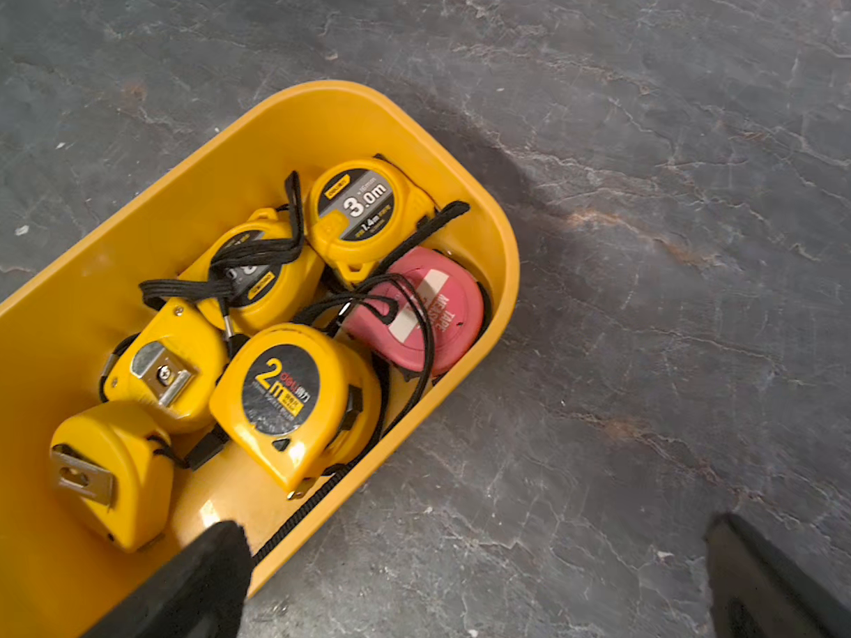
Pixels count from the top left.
Q1. Left or right of the claw is the pink tape measure?
A1. Left

Q2. How far ahead, along the approach direction, is the pink tape measure from the gripper fingers?
A2. 15.7 centimetres

Q3. Can you tell me how I should move the hand, sideways, vertically and forward or back, to get to the yellow box at <38, 575>?
A3. 17.7 centimetres left / 9.3 centimetres down / 5.7 centimetres forward

